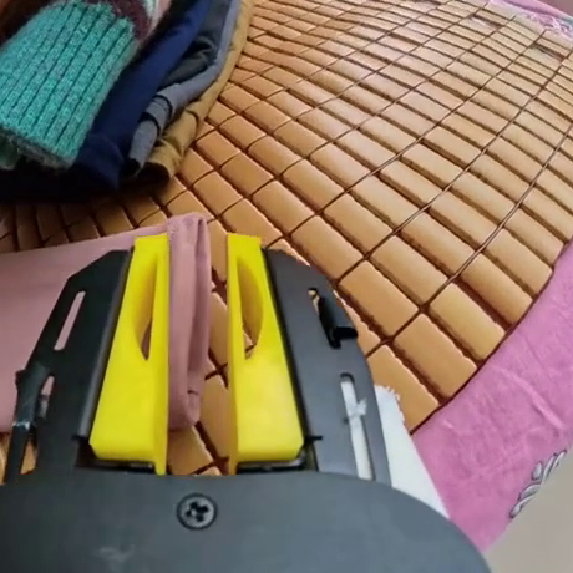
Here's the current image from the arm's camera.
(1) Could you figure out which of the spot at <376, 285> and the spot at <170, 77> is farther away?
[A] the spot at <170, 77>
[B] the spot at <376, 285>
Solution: A
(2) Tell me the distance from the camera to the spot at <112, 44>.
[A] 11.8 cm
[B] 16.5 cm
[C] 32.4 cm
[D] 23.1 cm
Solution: B
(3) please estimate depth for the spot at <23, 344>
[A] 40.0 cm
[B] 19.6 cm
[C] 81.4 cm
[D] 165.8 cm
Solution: B
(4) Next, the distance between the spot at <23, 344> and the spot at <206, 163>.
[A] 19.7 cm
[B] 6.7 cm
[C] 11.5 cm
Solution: A
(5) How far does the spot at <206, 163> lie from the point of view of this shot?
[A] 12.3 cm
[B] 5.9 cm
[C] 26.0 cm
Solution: C
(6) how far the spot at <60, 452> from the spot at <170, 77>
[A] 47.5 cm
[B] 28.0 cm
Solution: B
